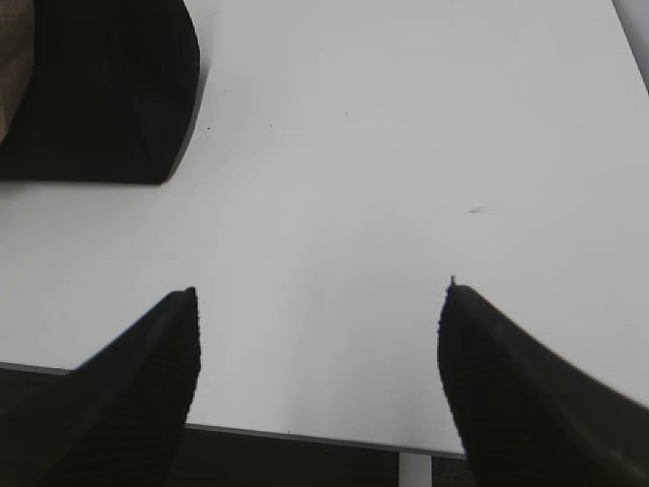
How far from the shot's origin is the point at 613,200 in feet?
1.236

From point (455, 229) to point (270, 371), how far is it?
0.166m

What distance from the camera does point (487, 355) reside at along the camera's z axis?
0.092 meters

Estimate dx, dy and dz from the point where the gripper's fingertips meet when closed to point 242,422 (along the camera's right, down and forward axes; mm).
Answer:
(-49, 92, 175)

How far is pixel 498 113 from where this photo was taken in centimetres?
42.9

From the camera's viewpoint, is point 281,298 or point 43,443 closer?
point 43,443

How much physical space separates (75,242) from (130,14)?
0.166 meters

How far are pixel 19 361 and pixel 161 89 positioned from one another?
0.685ft

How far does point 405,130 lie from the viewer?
16.58 inches

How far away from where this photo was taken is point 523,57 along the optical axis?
46.7cm

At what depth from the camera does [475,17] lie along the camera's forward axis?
50.1cm

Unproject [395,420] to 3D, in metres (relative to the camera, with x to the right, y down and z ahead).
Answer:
(0.041, 0.115, 0.295)

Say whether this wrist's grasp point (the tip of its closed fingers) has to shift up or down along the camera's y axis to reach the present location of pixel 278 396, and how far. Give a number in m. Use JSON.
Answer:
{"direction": "down", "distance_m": 0.079}

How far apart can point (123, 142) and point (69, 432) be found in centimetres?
33.6

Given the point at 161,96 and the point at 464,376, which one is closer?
the point at 464,376

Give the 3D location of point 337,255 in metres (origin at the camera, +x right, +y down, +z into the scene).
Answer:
(0.007, 0.022, 0.357)

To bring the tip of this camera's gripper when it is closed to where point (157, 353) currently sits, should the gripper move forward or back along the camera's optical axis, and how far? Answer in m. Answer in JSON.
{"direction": "back", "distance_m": 0.029}

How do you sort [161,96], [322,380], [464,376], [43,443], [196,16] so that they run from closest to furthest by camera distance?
[43,443], [464,376], [322,380], [161,96], [196,16]

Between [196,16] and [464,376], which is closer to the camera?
[464,376]

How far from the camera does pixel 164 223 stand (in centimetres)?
37.7

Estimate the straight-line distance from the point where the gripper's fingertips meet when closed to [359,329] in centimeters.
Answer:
21.1

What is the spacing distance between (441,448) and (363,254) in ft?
0.440

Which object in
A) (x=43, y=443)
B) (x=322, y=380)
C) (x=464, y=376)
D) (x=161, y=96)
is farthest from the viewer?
(x=161, y=96)

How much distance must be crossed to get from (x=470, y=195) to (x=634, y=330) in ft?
0.457

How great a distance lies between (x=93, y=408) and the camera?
0.072 meters

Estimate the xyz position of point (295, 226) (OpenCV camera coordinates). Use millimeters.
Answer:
(-23, 1, 372)

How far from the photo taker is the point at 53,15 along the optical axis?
0.309 m
